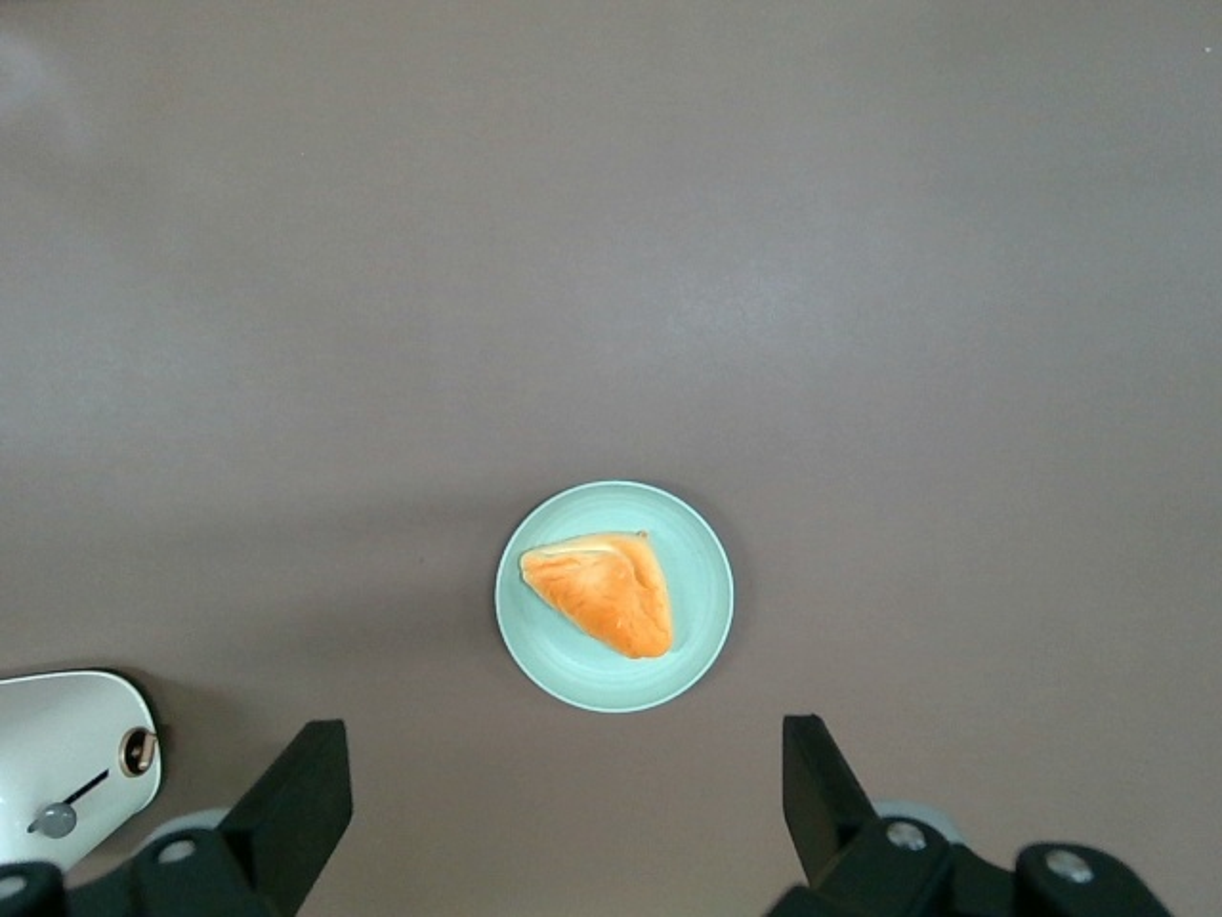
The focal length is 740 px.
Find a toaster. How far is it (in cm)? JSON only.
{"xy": [67, 747], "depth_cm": 55.1}
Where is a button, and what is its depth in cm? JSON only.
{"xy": [56, 820], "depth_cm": 50.5}
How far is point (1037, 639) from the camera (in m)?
0.643
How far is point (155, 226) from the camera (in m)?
0.609
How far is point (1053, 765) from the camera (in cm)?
65.5
